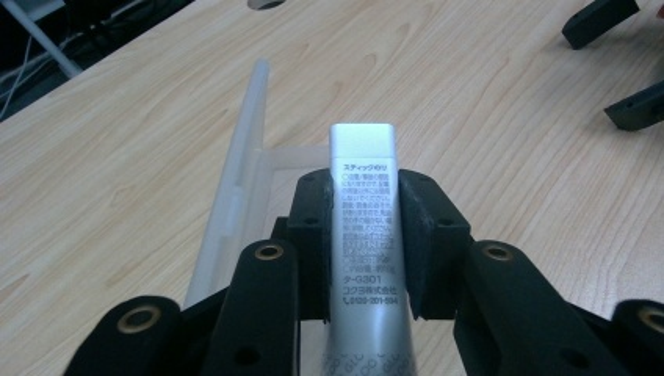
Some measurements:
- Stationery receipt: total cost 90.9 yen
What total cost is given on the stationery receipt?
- 90.9 yen
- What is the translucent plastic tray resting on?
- A wood-grain tabletop
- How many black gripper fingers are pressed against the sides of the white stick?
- Two black gripper fingers are pressed against it.
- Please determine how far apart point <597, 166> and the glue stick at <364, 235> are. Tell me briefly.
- I get 0.180 meters.
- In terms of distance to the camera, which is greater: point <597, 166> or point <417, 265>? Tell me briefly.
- Point <597, 166>, it's more distant.
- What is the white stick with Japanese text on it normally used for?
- It is used for gluing paper and similar materials together.
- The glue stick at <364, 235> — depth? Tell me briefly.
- 0.092 meters, roughly.
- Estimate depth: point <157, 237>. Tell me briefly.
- 0.221 meters.
